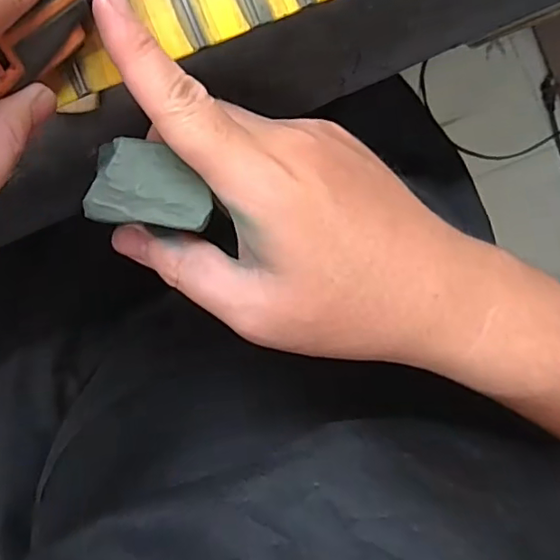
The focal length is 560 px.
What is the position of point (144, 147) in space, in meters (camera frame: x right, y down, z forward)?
(-0.055, -0.054, 0.215)

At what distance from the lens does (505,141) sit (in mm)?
1120

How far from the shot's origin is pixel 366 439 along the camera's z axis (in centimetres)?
26.0

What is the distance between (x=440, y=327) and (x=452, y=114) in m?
0.97

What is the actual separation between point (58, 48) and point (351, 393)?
22.3 centimetres

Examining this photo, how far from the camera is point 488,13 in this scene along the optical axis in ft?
0.98

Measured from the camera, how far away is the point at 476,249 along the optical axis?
256mm

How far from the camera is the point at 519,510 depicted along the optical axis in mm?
252

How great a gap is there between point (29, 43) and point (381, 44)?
184 millimetres

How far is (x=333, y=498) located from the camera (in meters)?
0.24

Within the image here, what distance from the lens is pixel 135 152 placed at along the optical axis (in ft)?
0.70

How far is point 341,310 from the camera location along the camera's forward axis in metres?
0.23

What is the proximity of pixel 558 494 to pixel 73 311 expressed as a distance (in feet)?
1.06

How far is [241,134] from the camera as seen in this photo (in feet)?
0.67

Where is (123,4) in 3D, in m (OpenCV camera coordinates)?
(-0.057, -0.101, 0.183)

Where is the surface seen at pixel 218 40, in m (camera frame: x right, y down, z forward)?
(-0.025, -0.100, 0.217)
